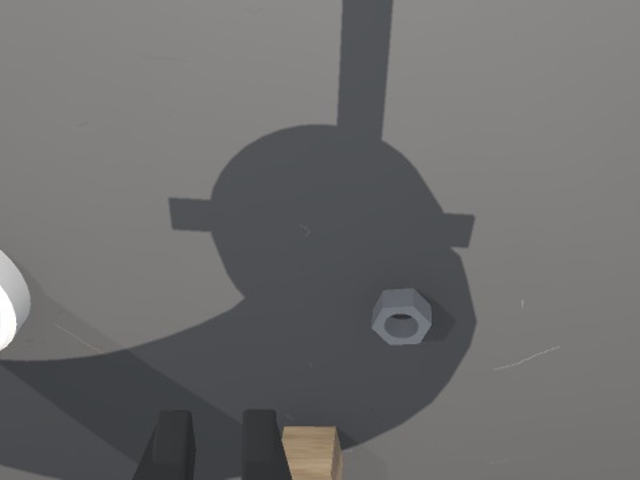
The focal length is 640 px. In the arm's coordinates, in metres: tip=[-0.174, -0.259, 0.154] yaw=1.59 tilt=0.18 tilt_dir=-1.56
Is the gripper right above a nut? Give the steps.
Nut: at (397, 326)
Where the gripper would land: (317, 84)
Gap right in the image ~ 0.048 m
Gap up in the image ~ -0.126 m
Image right, in the arm's axes = (cos(yaw), sin(yaw)) = (cos(1.59), sin(1.59)) = (-0.019, 1.000)
Image up, in the arm's axes = (-sin(yaw), cos(yaw)) = (-1.000, -0.019)
Move = gap right * image right + gap up * image up = 0.048 * (-0.019, 1.000) + (-0.126) * (-1.000, -0.019) = (0.125, 0.050) m
New position = tip + move = (-0.174, -0.259) + (0.125, 0.050) = (-0.049, -0.209) m
Length of the move = sqrt(0.125**2 + 0.050**2) = 0.135 m
Lined up (within 0.02 m)? 0.135 >= 0.02, so no
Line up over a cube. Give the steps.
Cube: at (312, 452)
Where the gripper would land: (317, 84)
Gap right in the image ~ 0.010 m
Gap up in the image ~ -0.226 m
Image right, in the arm's axes = (cos(yaw), sin(yaw)) = (cos(1.59), sin(1.59)) = (-0.019, 1.000)
Image up, in the arm's axes = (-sin(yaw), cos(yaw)) = (-1.000, -0.019)
Move = gap right * image right + gap up * image up = 0.010 * (-0.019, 1.000) + (-0.226) * (-1.000, -0.019) = (0.226, 0.014) m
New position = tip + move = (-0.174, -0.259) + (0.226, 0.014) = (0.052, -0.245) m
Length of the move = sqrt(0.226**2 + 0.014**2) = 0.226 m
Lined up to begin with (within 0.02 m)? 0.226 >= 0.02, so no
